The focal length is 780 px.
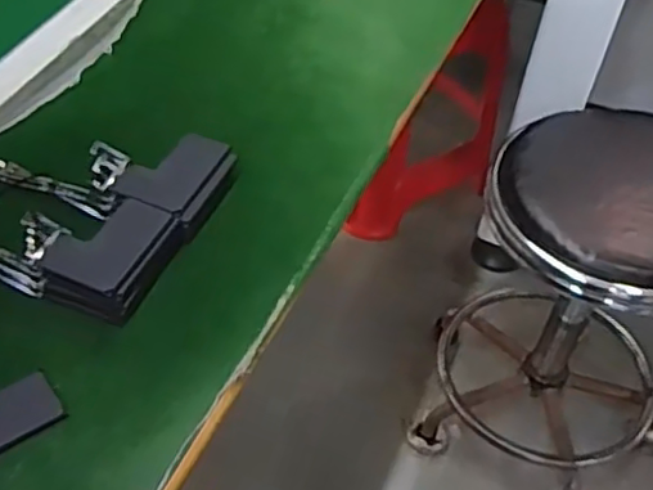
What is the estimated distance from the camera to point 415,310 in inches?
57.87

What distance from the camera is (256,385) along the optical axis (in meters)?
1.304

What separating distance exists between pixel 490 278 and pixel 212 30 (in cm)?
95.7

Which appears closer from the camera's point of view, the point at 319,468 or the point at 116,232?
the point at 116,232

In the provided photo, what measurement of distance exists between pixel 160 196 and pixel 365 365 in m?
0.895

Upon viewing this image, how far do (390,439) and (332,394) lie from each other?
120mm

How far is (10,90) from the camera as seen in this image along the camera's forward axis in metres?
0.633

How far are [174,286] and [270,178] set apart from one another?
0.121m

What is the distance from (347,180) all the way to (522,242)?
46.2 centimetres

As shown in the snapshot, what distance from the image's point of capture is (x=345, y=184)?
58.0 centimetres

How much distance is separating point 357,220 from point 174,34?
88.9 cm

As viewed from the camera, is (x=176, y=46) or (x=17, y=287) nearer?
(x=17, y=287)

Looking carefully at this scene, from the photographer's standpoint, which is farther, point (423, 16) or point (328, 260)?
point (328, 260)

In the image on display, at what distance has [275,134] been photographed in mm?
609

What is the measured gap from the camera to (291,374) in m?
1.327

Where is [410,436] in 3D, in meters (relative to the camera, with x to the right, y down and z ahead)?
(0.134, 0.312, 1.275)

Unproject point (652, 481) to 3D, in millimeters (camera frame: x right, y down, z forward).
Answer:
(512, 377, 1278)

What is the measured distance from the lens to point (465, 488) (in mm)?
1254

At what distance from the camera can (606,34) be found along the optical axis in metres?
1.143

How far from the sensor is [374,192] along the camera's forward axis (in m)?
1.534

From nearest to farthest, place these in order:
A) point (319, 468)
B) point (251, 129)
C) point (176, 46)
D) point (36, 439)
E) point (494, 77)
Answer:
point (36, 439), point (251, 129), point (176, 46), point (319, 468), point (494, 77)

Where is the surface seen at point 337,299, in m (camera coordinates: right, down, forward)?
(0.017, 0.102, 1.466)

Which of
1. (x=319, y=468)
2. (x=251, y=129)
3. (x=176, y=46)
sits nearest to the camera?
(x=251, y=129)
